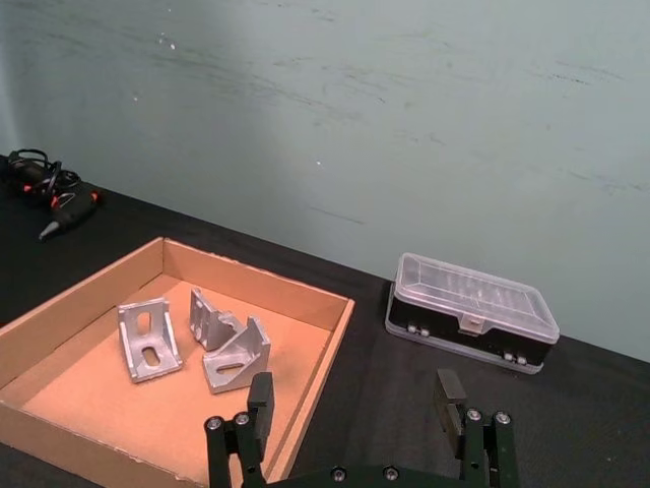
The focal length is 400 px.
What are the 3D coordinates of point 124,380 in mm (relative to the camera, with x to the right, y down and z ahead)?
(-141, 96, 280)

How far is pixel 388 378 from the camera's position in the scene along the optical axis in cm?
34.0

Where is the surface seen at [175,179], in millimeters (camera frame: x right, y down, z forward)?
(-312, -137, 836)

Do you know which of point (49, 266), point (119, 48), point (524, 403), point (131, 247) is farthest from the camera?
point (119, 48)

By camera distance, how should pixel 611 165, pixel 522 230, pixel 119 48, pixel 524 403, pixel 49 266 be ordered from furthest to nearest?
pixel 119 48 → pixel 522 230 → pixel 611 165 → pixel 49 266 → pixel 524 403

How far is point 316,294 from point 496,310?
17.2 centimetres

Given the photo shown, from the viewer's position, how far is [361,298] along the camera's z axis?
439 millimetres

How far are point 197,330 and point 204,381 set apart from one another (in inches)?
1.82

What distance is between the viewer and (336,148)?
2.326 feet

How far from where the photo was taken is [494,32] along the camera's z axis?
1.882ft

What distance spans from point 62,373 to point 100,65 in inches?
28.69

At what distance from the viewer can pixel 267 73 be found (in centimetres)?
69.5

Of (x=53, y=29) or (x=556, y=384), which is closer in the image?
(x=556, y=384)

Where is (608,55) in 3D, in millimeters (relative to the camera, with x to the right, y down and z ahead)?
(390, -260, 544)

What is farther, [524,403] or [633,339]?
[633,339]

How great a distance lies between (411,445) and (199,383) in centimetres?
15.9

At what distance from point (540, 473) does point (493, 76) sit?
52.8 centimetres

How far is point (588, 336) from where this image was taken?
27.68 inches

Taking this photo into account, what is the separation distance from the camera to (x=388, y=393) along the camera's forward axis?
1.063 feet

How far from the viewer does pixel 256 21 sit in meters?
0.667

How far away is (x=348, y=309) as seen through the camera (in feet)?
1.136

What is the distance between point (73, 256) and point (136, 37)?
53.7 centimetres

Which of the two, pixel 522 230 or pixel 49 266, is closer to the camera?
pixel 49 266
